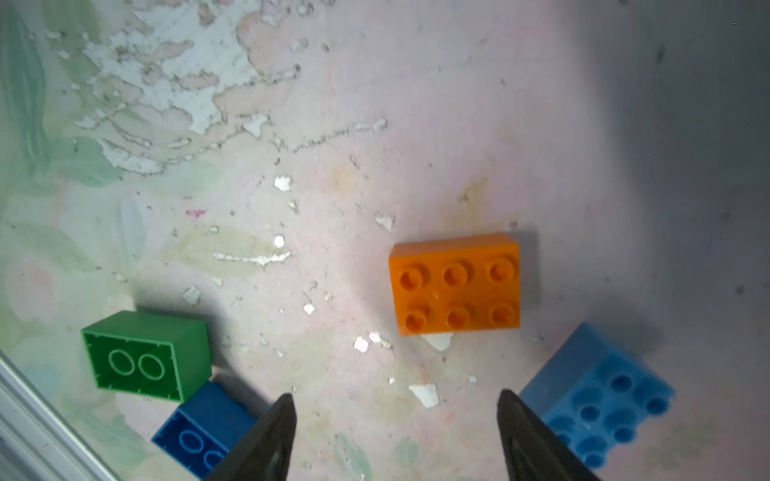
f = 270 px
Input: To push the orange lego brick @ (456, 285) away from the dark blue brick @ (199, 433), which side of the orange lego brick @ (456, 285) does my hand go on, left or right, from the camera's view?
Output: left
Input: Taking x as the pixel column, increasing rightward, which object would argmax over x return: the orange lego brick @ (456, 285) or the light blue brick @ (600, 403)?
Output: the light blue brick
Input: Should an alarm that triggers when the green brick @ (145, 355) is left of the gripper in the camera view stay silent?
Output: no
Input: In which direction, left or right, would the green brick @ (145, 355) travel across the frame if it were brought toward the middle?
Output: right
Input: To find the light blue brick @ (600, 403) in the image after spotting the dark blue brick @ (199, 433), should I look left or right?
Output: right
